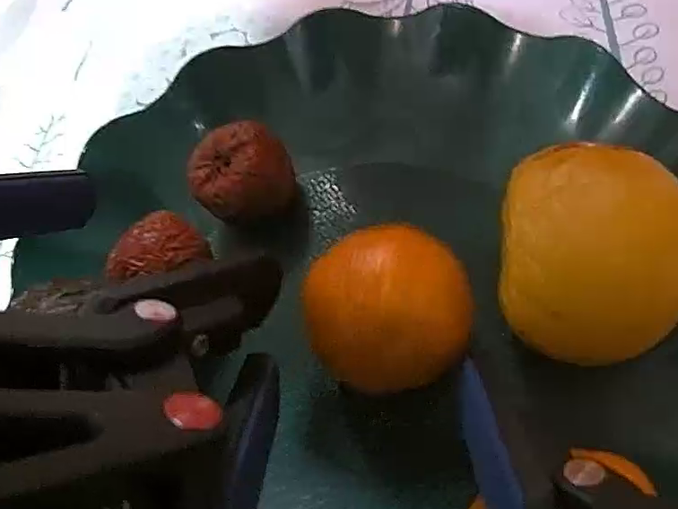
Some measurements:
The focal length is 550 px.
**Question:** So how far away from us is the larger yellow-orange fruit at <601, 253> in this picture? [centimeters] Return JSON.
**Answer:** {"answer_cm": 10.6}

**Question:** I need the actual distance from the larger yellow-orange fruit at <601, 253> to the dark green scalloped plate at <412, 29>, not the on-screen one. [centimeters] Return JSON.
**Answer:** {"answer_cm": 10.6}

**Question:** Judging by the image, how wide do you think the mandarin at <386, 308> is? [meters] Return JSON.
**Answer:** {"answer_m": 0.038}

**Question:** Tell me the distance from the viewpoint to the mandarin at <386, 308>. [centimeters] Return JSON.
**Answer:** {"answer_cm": 11.1}

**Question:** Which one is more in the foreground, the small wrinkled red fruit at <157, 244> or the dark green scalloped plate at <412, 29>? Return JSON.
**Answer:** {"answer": "small wrinkled red fruit"}

